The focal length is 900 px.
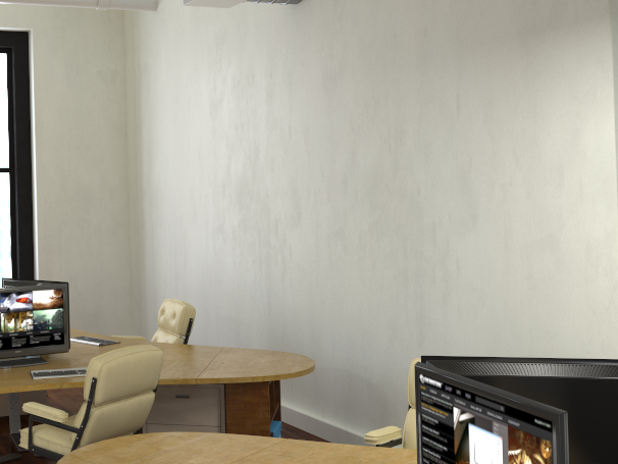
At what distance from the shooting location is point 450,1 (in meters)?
5.94

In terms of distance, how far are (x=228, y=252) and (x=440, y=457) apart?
552 centimetres

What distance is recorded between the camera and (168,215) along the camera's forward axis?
9820 millimetres

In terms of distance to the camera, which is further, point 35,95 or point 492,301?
point 35,95

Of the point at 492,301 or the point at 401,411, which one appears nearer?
the point at 492,301

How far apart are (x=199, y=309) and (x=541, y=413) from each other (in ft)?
22.1

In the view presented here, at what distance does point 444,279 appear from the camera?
20.1ft

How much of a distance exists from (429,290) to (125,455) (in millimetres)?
2757

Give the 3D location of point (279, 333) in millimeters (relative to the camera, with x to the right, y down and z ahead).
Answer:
(-259, 870, 7893)

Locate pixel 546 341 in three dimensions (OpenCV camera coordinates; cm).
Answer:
(127, 60, 544)

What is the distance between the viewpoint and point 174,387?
6176mm

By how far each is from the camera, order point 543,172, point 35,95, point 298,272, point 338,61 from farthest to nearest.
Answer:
point 35,95 > point 298,272 > point 338,61 > point 543,172

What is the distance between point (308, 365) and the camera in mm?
6357

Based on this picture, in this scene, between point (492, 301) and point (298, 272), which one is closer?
point (492, 301)

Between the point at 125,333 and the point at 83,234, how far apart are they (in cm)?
134

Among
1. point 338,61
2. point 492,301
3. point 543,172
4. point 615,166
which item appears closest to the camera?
point 615,166

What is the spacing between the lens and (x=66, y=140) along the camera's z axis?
10408 mm

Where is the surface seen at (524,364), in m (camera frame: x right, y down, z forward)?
(0.75, 0.47, 3.52)

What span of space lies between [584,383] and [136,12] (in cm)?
817

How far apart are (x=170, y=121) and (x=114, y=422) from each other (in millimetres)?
4998

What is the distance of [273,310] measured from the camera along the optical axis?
7965 millimetres

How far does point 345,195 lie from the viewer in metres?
6.99

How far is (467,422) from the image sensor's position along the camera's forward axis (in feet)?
10.2
